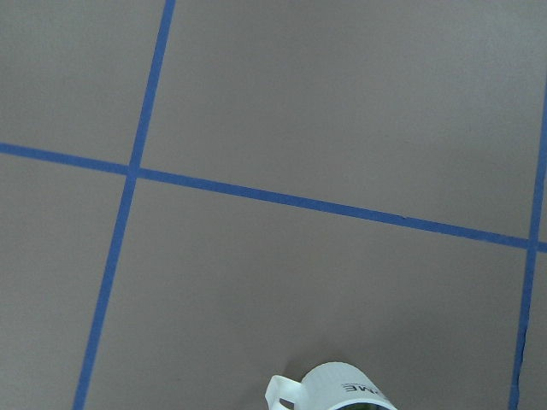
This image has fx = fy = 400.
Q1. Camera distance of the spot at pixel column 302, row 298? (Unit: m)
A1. 0.378 m

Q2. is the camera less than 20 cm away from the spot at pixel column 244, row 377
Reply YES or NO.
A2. NO

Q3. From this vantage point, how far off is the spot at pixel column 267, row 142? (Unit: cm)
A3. 39.0 cm

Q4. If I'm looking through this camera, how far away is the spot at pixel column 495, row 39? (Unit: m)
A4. 0.413 m

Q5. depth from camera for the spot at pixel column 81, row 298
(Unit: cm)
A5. 36.7 cm

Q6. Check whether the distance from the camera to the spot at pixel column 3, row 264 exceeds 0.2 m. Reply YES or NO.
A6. YES

